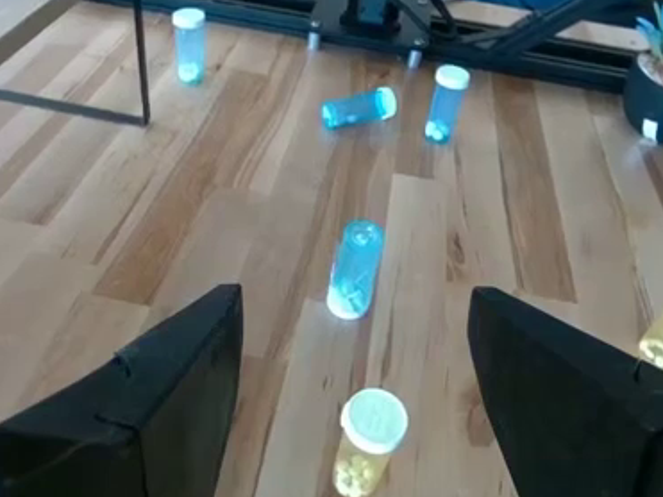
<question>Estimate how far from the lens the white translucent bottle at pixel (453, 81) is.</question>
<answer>46 cm</answer>
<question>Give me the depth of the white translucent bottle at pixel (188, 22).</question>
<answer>50 cm</answer>
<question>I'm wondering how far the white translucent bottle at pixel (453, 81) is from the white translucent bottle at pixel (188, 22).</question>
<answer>23 cm</answer>
